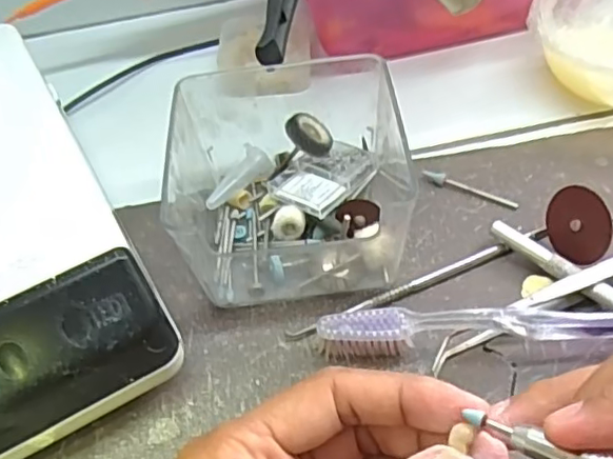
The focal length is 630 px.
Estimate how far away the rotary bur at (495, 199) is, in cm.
30.6
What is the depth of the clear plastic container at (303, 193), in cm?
28.9
